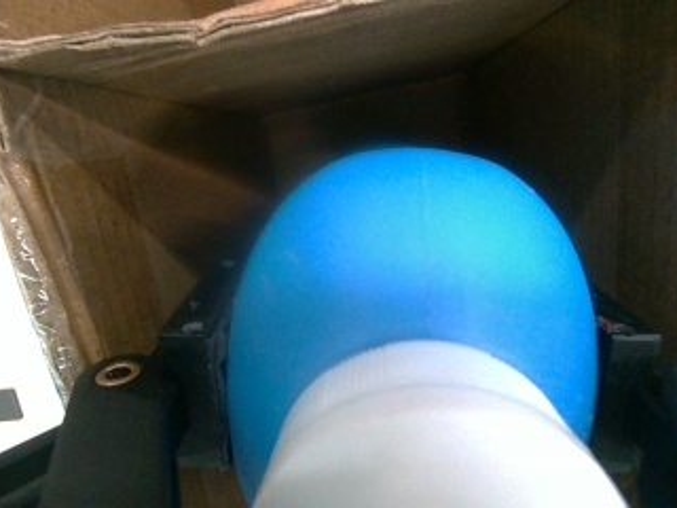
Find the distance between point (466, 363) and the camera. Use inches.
About 2.4 in
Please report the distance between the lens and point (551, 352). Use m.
About 0.070 m
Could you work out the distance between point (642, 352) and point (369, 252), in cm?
About 4.6 cm
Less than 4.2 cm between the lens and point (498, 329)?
No
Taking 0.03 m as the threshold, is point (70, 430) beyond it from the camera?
Yes
